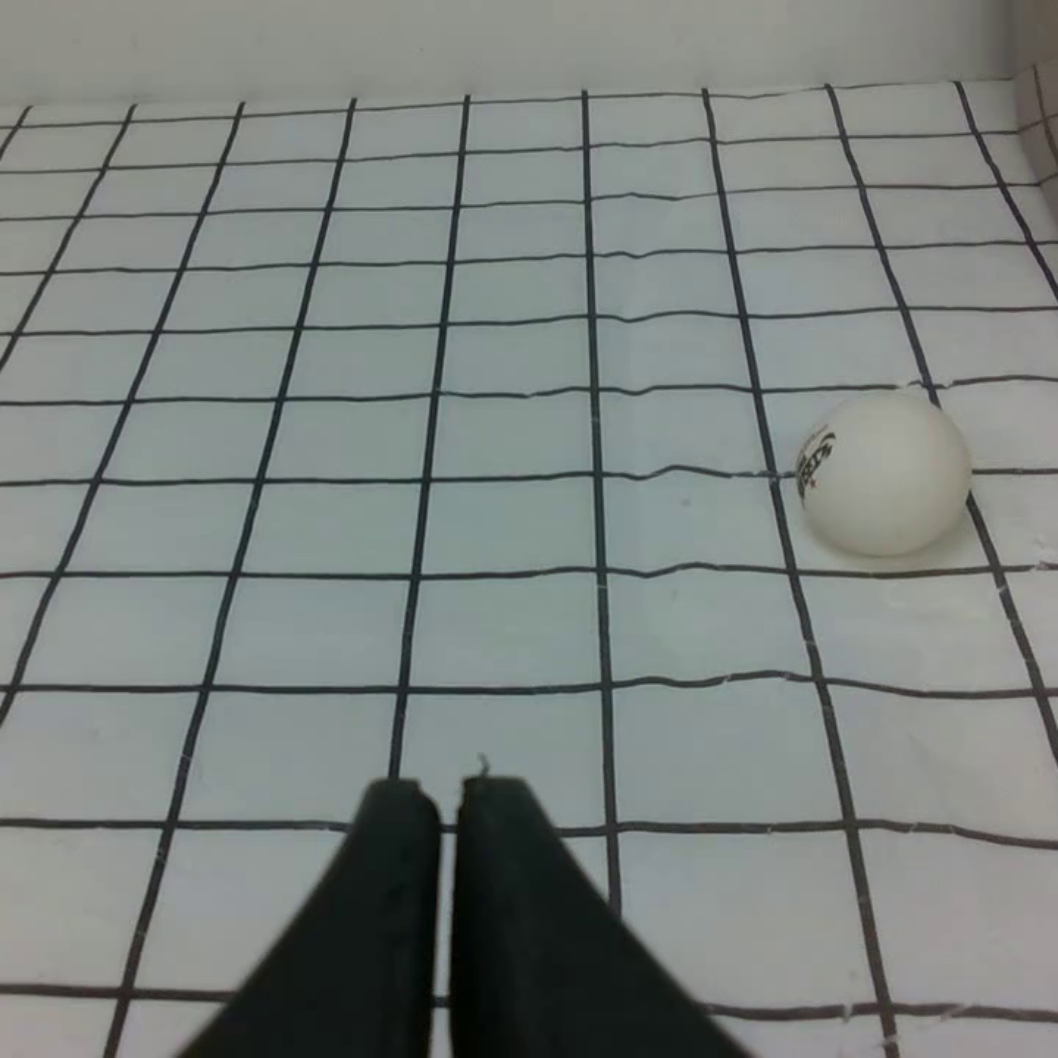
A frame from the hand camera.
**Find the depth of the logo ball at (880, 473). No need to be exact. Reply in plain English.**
I'd say 0.31 m.

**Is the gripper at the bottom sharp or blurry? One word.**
Blurry

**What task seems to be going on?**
A gripper seems to be about to pick up a white ball from a grid-patterned surface.

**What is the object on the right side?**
It is a white ball with a dark printed logo, like a table tennis ball.

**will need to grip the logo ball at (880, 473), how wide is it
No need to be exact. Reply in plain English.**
Best guess: 0.04 m.

